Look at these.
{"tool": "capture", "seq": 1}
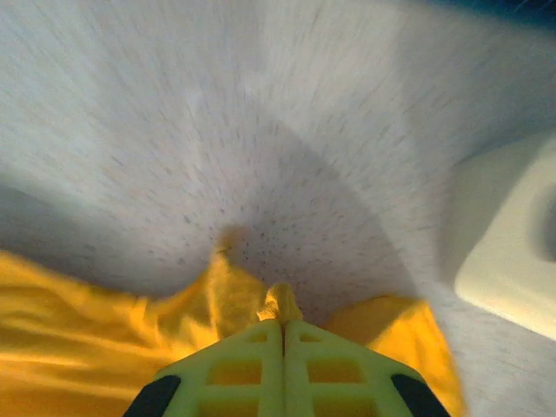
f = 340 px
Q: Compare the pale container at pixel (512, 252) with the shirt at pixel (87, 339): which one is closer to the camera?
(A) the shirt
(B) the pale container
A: (B)
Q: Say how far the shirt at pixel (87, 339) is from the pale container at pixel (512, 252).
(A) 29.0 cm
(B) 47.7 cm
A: (A)
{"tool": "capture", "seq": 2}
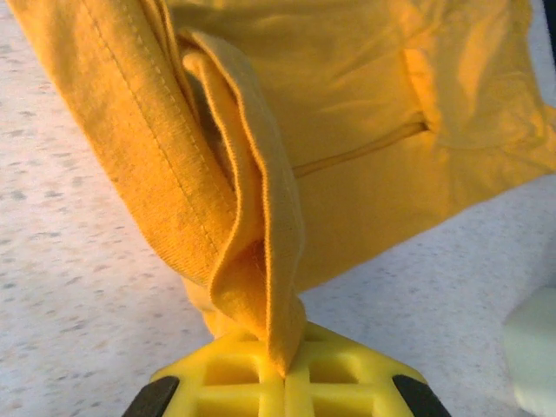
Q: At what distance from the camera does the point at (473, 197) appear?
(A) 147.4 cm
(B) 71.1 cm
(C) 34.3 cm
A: (C)
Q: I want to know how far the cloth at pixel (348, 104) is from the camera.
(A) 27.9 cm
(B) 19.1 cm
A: (A)
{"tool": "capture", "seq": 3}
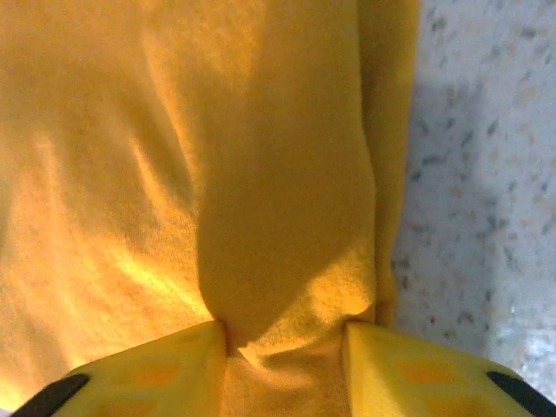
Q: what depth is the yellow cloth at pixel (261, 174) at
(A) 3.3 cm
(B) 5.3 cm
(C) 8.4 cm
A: (C)
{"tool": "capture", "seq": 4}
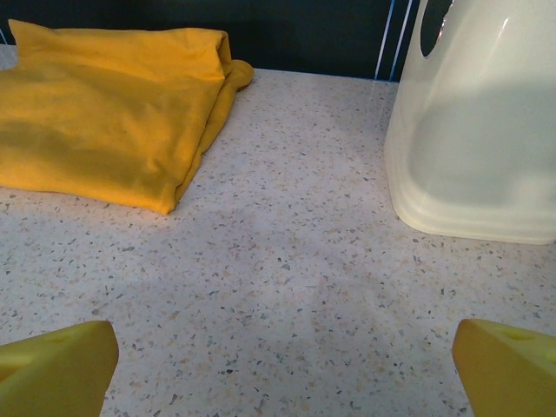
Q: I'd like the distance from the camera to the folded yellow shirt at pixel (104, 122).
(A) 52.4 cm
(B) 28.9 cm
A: (B)
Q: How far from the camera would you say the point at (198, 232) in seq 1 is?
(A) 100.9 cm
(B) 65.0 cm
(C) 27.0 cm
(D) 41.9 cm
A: (C)
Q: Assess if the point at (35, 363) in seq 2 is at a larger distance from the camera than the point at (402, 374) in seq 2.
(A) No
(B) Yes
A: (B)
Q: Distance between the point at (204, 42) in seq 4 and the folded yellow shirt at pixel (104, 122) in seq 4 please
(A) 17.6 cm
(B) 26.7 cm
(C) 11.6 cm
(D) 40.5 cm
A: (C)
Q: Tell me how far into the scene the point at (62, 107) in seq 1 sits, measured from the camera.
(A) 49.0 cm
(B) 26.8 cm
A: (B)
